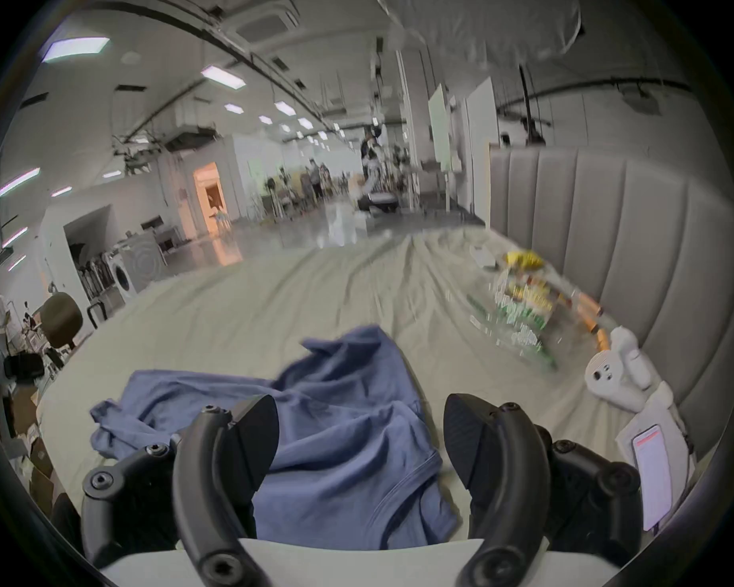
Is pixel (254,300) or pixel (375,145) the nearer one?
Pixel (254,300).

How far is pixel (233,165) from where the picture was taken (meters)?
About 5.46 metres.

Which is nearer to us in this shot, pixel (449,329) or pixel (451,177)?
Pixel (449,329).

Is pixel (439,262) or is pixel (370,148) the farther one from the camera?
Pixel (370,148).

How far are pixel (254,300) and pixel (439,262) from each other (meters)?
About 0.55 metres.

